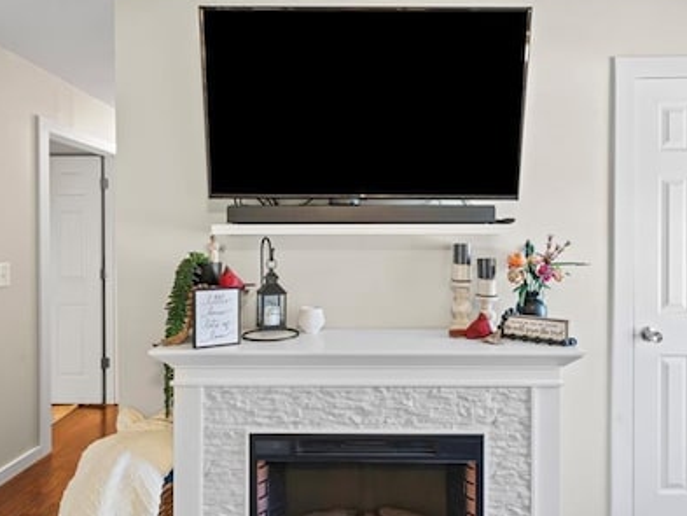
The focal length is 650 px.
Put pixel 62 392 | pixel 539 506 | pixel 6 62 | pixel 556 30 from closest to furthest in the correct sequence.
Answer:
pixel 539 506 < pixel 556 30 < pixel 6 62 < pixel 62 392

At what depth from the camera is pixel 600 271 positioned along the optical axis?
8.88 ft

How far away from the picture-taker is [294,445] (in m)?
2.32

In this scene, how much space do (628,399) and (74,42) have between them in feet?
10.3

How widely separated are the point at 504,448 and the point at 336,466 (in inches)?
29.5

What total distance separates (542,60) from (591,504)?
1872 mm

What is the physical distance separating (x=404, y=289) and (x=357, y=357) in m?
0.57

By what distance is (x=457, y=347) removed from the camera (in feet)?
7.60

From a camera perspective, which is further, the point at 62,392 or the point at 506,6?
the point at 62,392

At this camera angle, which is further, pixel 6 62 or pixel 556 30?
pixel 6 62

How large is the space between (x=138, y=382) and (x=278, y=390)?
0.80 metres

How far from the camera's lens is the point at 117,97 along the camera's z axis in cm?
274

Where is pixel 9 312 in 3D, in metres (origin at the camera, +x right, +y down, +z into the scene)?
(-1.84, 0.30, 3.63)

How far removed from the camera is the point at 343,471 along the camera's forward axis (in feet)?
8.95

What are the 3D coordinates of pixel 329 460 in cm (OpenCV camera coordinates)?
(-5, 71, 231)

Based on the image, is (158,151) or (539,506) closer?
(539,506)

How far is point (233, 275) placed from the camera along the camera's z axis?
250 centimetres

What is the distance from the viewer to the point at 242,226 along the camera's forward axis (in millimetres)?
2496

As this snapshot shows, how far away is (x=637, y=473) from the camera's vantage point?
274 cm

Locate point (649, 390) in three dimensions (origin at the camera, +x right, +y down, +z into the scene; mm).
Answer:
(1287, 558, 2732)

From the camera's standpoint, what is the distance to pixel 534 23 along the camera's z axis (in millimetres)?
2682

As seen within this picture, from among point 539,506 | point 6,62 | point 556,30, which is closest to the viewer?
point 539,506

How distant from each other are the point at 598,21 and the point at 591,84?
0.87 ft
